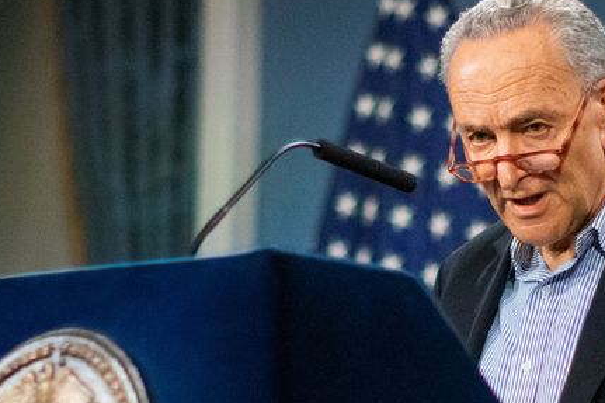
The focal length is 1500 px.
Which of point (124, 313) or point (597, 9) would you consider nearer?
point (124, 313)

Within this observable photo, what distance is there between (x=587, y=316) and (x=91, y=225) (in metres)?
3.83

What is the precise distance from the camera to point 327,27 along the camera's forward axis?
5.62 meters

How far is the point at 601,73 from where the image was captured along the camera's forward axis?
242 cm

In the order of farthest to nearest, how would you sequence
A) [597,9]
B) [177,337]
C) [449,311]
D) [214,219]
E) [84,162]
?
[84,162] → [597,9] → [449,311] → [214,219] → [177,337]

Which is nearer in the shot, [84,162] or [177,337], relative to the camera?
[177,337]

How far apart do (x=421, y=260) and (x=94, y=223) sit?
1.43 m

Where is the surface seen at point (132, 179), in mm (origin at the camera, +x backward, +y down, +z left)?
(-5734, -84, 641)

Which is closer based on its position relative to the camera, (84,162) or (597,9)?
(597,9)

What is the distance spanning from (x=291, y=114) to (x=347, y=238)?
71 cm

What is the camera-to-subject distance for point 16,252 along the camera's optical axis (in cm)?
618

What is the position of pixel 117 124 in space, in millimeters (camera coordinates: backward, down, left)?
(-5810, -294, 707)

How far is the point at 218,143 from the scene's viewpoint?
18.5 ft

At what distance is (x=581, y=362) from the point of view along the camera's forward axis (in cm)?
207

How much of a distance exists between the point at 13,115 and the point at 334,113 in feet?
4.94

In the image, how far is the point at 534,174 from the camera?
7.69 feet

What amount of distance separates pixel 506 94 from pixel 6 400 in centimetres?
125

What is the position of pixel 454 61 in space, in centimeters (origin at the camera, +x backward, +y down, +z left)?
(-241, -23, -24)

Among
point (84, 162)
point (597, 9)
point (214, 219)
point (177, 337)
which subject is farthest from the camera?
point (84, 162)

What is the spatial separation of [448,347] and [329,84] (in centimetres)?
435

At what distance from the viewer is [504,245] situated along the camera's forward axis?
256 cm

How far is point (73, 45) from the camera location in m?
5.96

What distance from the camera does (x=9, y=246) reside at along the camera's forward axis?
621 centimetres
